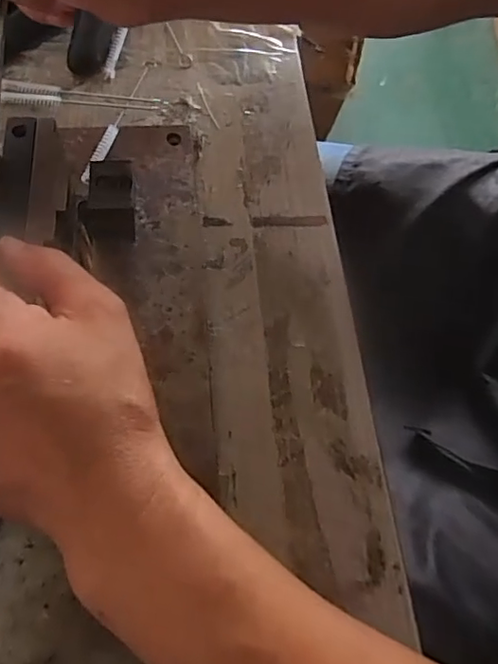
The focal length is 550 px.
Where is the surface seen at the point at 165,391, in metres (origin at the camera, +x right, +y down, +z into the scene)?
(-0.045, 0.025, 0.289)

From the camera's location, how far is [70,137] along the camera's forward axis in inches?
12.60

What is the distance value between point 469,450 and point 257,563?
1.004ft

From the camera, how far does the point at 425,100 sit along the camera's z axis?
127.4cm

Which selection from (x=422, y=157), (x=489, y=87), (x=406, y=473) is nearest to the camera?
(x=406, y=473)

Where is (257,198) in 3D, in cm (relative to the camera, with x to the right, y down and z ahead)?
(0.4, -8.7, 34.3)

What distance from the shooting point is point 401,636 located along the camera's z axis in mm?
291

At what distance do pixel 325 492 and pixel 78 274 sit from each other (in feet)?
0.52

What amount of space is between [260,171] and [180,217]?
6.6 centimetres

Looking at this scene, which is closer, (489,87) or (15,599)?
(15,599)

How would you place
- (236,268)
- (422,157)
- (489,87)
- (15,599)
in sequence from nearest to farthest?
(15,599), (236,268), (422,157), (489,87)

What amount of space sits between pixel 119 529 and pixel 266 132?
0.25m

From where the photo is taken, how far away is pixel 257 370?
31.5 centimetres

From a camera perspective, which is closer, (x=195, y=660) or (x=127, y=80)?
(x=195, y=660)

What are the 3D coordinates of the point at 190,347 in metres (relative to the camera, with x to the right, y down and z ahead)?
(-0.033, 0.004, 0.300)

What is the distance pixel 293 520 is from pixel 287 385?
0.06 meters

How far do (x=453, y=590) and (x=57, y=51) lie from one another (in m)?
0.44

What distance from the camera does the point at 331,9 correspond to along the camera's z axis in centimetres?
32.0

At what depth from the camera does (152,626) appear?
0.23 meters

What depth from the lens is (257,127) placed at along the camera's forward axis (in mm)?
358

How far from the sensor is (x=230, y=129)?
35.5 cm

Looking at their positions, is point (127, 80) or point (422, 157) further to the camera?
point (422, 157)

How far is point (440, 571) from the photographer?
43.8 cm
